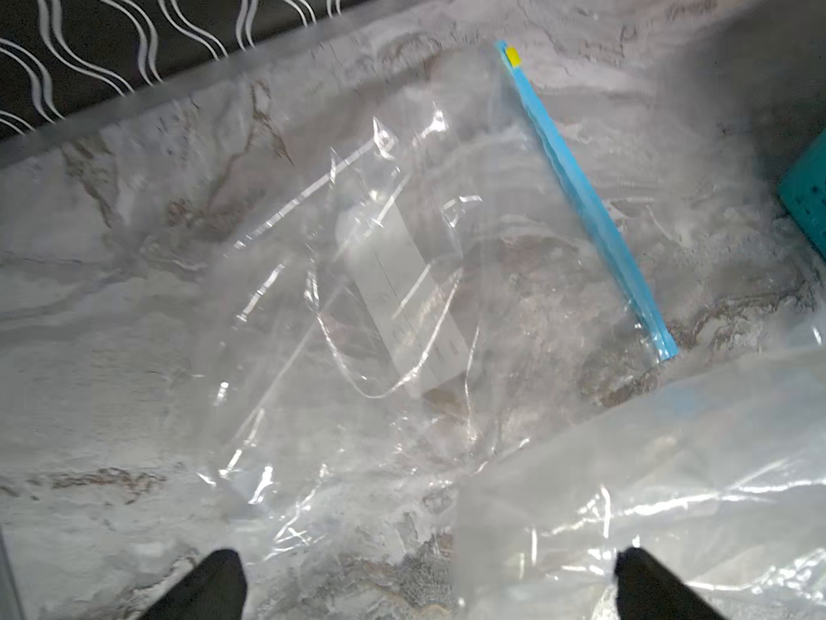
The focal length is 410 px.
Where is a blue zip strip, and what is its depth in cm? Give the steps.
Pixel: (576, 186)
Endpoints: (496, 44), (674, 356)
Span in the image = √((674 - 496)² + (356 - 44)²) = 359 px
True span ≈ 27.5 cm
Distance = focal length × true span / span in the image = 410 × 27.5 / 359 = 31.4 cm
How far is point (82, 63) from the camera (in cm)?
31.1
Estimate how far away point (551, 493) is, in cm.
28.1
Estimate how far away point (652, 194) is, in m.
0.326
